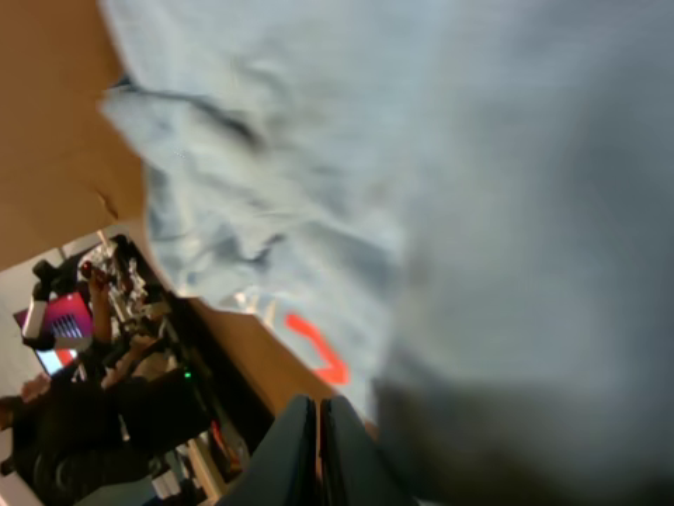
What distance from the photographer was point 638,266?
7.5 centimetres

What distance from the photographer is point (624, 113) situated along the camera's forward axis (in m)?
0.068

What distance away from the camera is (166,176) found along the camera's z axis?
25.9cm

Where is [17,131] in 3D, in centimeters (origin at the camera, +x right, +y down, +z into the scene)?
(-51.3, -19.5, 70.2)

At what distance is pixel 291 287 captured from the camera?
0.182 m

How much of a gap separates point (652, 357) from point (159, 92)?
0.695 ft

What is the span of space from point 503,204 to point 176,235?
9.50 inches

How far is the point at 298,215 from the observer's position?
14.8cm

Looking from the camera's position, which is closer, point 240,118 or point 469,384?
point 469,384

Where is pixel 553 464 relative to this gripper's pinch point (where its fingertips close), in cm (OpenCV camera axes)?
(5.0, 1.0, 0.3)

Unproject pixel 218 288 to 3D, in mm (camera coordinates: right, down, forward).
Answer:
(-64, 19, 242)

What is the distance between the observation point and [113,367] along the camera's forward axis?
412mm

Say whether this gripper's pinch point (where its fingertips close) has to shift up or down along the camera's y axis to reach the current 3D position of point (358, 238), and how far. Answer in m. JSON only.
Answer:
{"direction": "up", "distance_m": 0.039}

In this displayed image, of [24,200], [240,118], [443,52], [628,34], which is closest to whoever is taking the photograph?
[628,34]

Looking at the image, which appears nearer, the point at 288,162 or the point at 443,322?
the point at 443,322

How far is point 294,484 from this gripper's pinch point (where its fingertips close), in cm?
3.3

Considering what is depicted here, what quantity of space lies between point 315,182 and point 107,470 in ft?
1.104

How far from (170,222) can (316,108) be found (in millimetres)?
199

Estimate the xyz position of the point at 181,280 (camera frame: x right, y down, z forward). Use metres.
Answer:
(-0.097, 0.017, 0.280)

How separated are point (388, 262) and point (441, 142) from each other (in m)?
0.038

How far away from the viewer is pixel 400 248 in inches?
4.45

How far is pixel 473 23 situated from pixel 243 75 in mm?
85

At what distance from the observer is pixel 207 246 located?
25.0cm

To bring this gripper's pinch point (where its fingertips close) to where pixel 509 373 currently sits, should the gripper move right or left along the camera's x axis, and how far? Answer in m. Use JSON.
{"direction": "right", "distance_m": 0.041}

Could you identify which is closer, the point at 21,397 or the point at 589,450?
the point at 589,450

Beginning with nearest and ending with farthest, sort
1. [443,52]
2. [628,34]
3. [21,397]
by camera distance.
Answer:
[628,34]
[443,52]
[21,397]

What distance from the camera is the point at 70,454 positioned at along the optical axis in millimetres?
326
